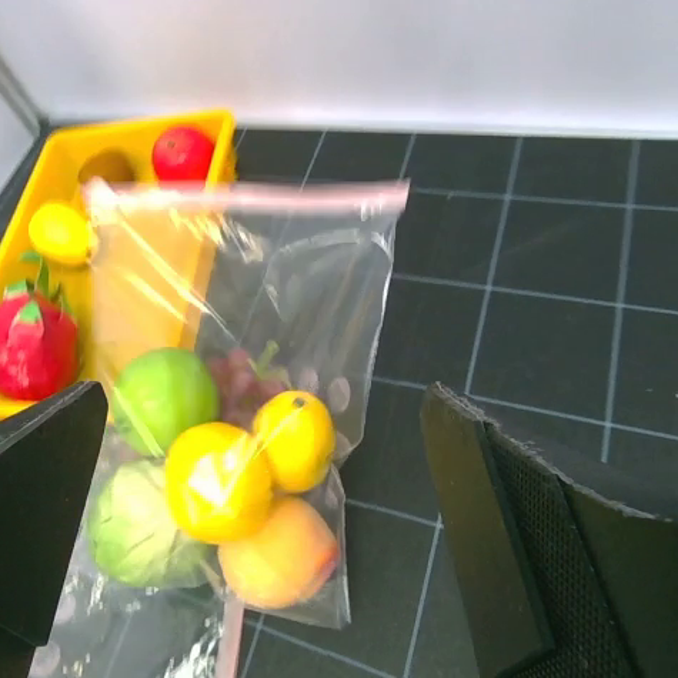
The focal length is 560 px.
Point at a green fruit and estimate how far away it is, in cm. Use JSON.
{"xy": [164, 393], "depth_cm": 38.9}
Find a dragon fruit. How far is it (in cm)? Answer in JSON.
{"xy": [26, 341], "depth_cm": 49.9}
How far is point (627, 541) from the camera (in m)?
0.06
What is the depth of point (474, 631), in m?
0.11
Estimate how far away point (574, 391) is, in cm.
43.8
